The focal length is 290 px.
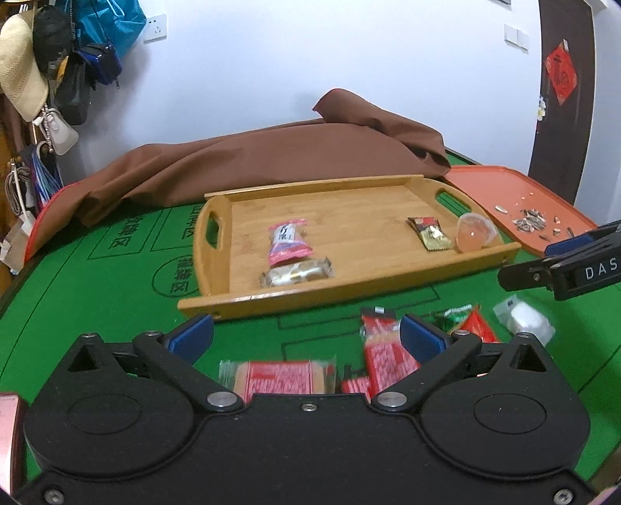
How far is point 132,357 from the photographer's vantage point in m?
0.080

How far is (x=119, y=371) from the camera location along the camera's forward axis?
2.43 inches

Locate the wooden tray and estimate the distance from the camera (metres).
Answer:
[348, 288], 0.250 metres

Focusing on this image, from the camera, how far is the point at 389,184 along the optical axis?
0.482 m

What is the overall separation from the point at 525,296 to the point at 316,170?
0.375 meters

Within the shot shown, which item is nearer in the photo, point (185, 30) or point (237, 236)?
point (237, 236)

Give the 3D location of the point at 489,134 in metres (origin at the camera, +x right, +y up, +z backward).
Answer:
(0.816, 0.498, -1.061)

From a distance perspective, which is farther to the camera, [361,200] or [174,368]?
[361,200]

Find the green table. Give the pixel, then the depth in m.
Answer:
[96, 303], 0.258 m

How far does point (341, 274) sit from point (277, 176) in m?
0.247

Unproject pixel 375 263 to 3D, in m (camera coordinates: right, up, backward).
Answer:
(0.069, -0.019, -0.298)

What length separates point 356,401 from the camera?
0.199 ft

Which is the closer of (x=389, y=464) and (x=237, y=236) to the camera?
(x=389, y=464)

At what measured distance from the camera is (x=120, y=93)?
2.465 feet

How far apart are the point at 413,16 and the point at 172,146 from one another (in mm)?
964

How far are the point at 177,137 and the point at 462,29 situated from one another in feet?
3.881

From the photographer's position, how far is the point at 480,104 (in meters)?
0.981

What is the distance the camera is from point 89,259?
332 mm

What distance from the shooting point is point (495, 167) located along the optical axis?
60.3cm
